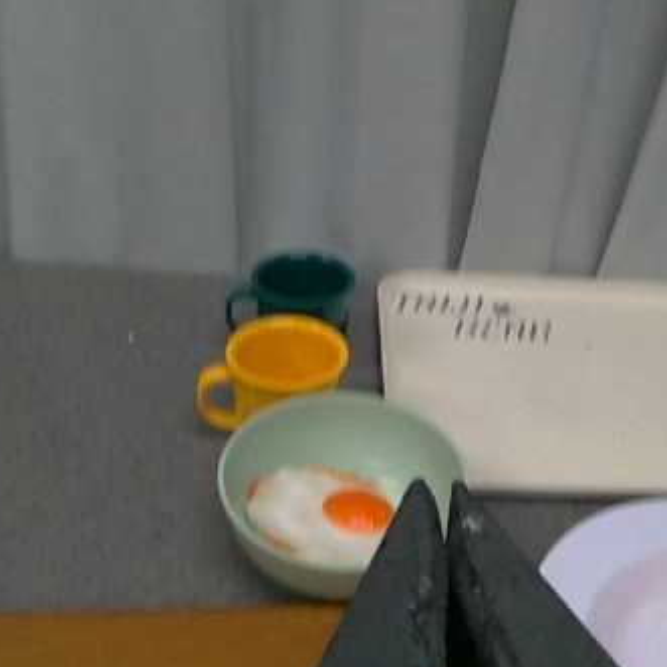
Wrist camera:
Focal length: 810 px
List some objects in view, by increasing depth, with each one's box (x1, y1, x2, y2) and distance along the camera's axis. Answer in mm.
1. fried egg: [246, 465, 399, 566]; 442 mm
2. light green bowl: [218, 391, 463, 601]; 484 mm
3. yellow mug: [197, 314, 349, 431]; 528 mm
4. dark green mug: [226, 252, 357, 332]; 613 mm

